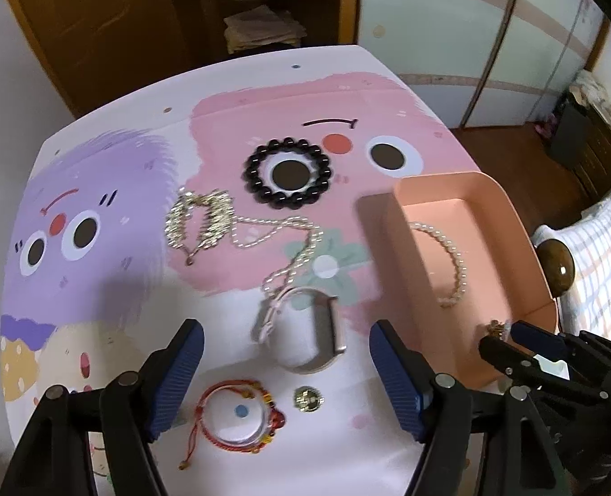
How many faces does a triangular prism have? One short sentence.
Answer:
A triangular prism has five faces.
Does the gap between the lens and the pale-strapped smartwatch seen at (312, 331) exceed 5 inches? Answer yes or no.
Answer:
yes
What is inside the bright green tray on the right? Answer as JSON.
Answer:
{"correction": "the tray is peach pink, not bright green", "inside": "a string of pearl-like beads and a small gold-colored item"}
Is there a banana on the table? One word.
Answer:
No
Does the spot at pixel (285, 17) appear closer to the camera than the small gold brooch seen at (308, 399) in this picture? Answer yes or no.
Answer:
no
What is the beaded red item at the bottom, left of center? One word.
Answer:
Bracelet
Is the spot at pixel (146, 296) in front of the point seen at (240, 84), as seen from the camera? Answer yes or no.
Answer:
yes
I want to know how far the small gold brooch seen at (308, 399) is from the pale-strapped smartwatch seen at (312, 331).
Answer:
2.1 inches
